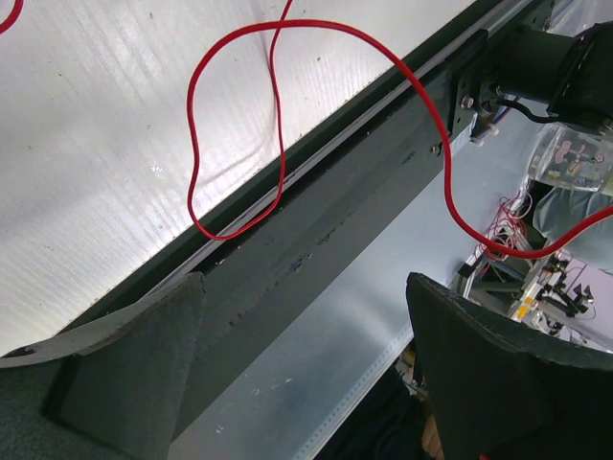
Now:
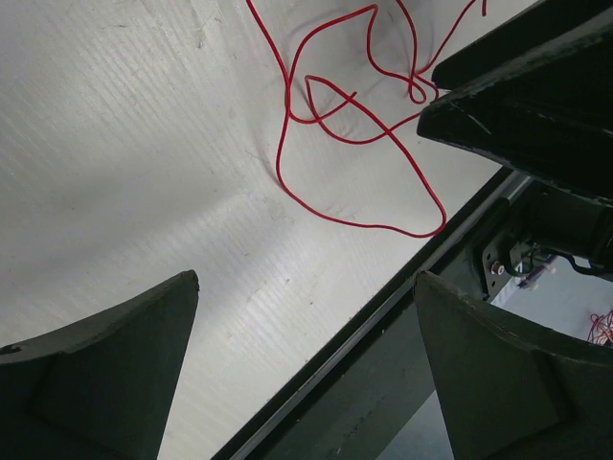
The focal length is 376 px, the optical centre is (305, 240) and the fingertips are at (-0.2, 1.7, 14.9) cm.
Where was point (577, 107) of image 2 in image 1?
out of view
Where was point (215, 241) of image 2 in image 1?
out of view
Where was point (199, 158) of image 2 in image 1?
out of view
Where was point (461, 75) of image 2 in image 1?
out of view
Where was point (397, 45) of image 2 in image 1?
out of view
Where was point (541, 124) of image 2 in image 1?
out of view
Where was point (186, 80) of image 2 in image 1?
out of view
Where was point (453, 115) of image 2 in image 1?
out of view
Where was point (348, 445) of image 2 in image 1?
[318, 252]
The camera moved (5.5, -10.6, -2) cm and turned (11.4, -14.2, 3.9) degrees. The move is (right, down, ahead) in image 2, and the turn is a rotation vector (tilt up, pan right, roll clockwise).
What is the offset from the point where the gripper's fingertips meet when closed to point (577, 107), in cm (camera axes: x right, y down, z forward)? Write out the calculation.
In image 1: out of view, so can't triangulate
Depth ≈ 13.0 cm
Right of the camera ≈ 9.7 cm
Down from the camera ≈ -4.7 cm
Offset = (right, down, depth) - fingertips = (9.7, -4.7, 13.0) - (-0.2, 1.7, 14.9) = (9.9, -6.4, -1.9) cm
Between the fingers? no
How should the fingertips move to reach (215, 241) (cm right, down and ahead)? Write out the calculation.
In image 1: out of view, so can't triangulate
Depth ≈ 19.5 cm
Right of the camera = (x - centre x) × depth / focal length = (215 - 305) × 19.5 / 376 = -4.7 cm
Down from the camera = (y - centre y) × depth / focal length = (241 - 240) × 19.5 / 376 = 0.1 cm
Offset = (right, down, depth) - fingertips = (-4.7, 0.1, 19.5) - (-0.2, 1.7, 14.9) = (-4.5, -1.6, 4.6) cm
Between the fingers? no
